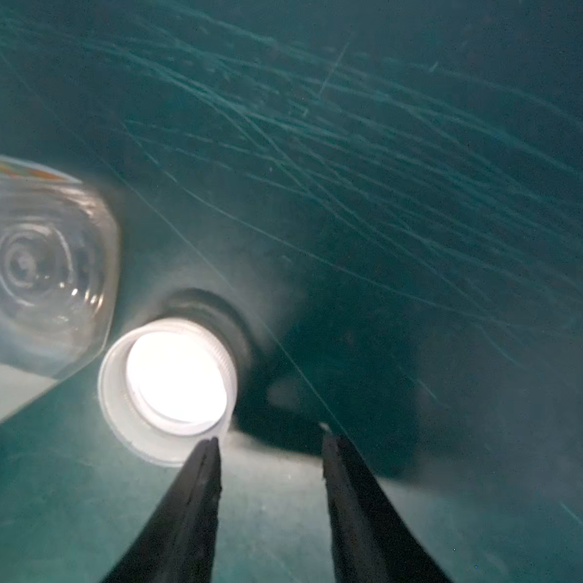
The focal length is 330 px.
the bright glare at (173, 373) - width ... 3 centimetres.
